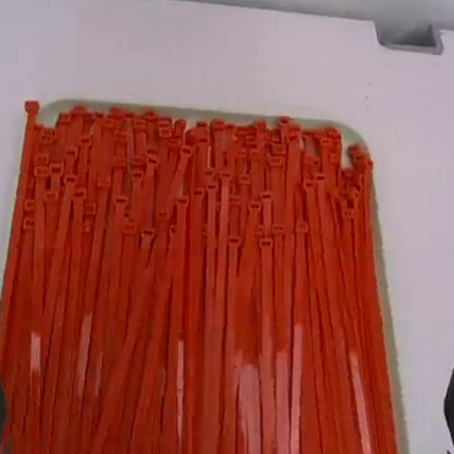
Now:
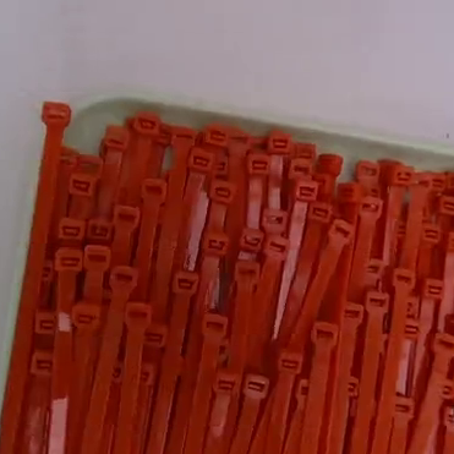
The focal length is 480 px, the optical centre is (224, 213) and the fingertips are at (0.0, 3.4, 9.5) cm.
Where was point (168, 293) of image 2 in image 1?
[95, 187]
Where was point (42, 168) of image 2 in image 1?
[25, 133]
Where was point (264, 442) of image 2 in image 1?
[155, 259]
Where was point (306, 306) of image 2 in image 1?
[171, 191]
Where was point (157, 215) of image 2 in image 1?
[87, 152]
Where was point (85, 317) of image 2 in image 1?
[51, 196]
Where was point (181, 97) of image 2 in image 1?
[101, 94]
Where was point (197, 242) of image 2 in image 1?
[109, 163]
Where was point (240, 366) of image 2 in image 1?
[137, 221]
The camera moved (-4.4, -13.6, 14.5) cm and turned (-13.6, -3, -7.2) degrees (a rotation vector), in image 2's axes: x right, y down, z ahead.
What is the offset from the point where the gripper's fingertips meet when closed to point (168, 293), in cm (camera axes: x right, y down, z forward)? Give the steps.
Same point in image 1: (95, 187)
Lens distortion: small
With the camera's turn undone = (95, 187) rotated by (13.6, 3, 7.2) degrees = (128, 55)
Disparity in y = 55 - 293 = -238 px
Pixels from centre = 55 - 213 = -158 px
Depth = (focal length * move down - pixels from centre * move ahead) / disparity = (480 * (-13.6) - (-158) * 14.5) / (-238) = (-6528 - (-2291)) / (-238) = -4237 / (-238) = 17.8 cm
Right of the camera = (x - centre x) * depth / focal length = (168 - 224) * 17.8 / 480 = -2.1 cm
Down from the camera = (y - centre y) * depth / focal length = (293 - 213) * 17.8 / 480 = 3.0 cm
Offset = (right, down, depth) - fingertips = (-2.1, 3.0, 17.8) - (0.0, 3.4, 9.5) = (-2.1, -0.4, 8.3) cm
Between the fingers? no
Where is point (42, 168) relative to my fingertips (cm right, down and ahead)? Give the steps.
Same point in image 1: (25, 133)
Lens distortion: small
With the camera's turn undone = (25, 133) rotated by (13.6, 3, 7.2) degrees = (59, -13)
Disparity in y = -13 - 168 = -181 px
Pixels from centre = -13 - 213 = -226 px
Depth = (focal length * move down - pixels from centre * move ahead) / disparity = (480 * (-13.6) - (-226) * 14.5) / (-181) = (-6528 - (-3277)) / (-181) = -3251 / (-181) = 18.0 cm
Right of the camera = (x - centre x) * depth / focal length = (42 - 224) * 18.0 / 480 = -6.8 cm
Down from the camera = (y - centre y) * depth / focal length = (168 - 213) * 18.0 / 480 = -1.7 cm
Offset = (right, down, depth) - fingertips = (-6.8, -1.7, 18.0) - (0.0, 3.4, 9.5) = (-6.8, -5.1, 8.5) cm
Between the fingers? no
